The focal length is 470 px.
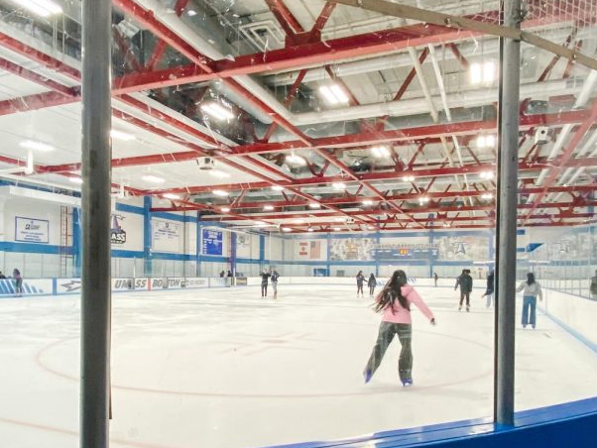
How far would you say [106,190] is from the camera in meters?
1.15

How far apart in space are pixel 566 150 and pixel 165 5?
7.13 m

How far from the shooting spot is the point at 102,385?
3.65 feet

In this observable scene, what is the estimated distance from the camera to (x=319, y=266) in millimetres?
39296

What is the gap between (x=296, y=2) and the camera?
4.76 metres

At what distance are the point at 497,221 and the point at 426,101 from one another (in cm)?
695

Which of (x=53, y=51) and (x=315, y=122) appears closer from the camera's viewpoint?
(x=53, y=51)

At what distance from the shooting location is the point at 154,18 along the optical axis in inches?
227

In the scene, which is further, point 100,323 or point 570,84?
point 570,84

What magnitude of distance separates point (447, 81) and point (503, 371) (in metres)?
7.11

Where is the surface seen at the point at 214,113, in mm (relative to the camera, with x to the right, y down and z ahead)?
(-1807, -2284, 10472)

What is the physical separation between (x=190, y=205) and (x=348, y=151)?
36.1 ft

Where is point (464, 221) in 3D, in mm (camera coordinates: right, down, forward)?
(9954, 57, 28787)

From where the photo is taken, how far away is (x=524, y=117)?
16.0ft

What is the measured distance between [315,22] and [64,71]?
2713 millimetres

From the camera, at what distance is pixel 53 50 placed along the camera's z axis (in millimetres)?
5098

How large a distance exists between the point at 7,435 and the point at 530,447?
3.10 m

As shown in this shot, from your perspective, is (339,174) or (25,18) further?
(339,174)

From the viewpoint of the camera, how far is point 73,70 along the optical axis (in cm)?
443

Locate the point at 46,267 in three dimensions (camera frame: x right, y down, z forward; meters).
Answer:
(-11.15, 2.03, 20.65)

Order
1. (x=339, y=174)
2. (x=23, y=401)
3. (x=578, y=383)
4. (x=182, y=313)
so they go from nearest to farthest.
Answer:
(x=23, y=401), (x=578, y=383), (x=182, y=313), (x=339, y=174)

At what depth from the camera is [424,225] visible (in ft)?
101

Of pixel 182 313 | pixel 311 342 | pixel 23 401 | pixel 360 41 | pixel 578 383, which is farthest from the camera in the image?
pixel 182 313
